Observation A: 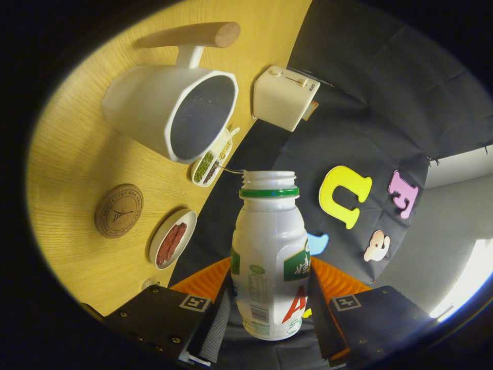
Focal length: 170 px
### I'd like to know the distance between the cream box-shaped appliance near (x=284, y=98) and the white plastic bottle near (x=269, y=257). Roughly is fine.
39 centimeters

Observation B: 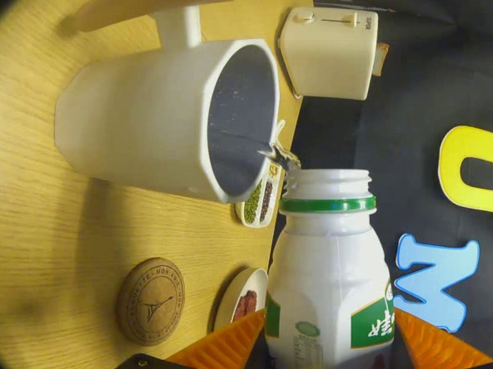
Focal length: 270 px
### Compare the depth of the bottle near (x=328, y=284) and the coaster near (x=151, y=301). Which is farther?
the coaster

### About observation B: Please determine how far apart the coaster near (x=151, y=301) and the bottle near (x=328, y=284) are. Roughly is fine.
17 centimeters

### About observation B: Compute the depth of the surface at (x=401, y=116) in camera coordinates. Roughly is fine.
60 centimeters

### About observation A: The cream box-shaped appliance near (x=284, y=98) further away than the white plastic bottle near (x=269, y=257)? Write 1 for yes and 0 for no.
1

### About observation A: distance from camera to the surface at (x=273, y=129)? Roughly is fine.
68 centimeters

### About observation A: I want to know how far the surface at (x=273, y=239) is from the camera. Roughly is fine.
10 centimeters

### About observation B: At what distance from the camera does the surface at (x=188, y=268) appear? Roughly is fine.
26 centimeters

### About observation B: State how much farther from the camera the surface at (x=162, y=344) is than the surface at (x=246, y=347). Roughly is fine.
10 centimeters

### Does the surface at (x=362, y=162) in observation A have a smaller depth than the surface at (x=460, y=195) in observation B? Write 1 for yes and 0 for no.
0

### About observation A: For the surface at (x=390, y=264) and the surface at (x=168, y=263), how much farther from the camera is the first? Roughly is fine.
28 centimeters

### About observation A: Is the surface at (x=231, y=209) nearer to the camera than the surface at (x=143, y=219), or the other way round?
the surface at (x=143, y=219)

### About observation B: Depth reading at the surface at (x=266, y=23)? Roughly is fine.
31 centimeters

